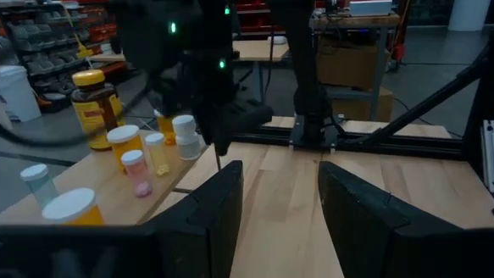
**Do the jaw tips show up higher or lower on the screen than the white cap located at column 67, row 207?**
higher

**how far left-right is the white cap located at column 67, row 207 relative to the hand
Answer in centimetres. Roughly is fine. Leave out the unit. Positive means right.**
-20

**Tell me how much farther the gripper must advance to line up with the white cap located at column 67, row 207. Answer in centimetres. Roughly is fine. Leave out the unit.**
12

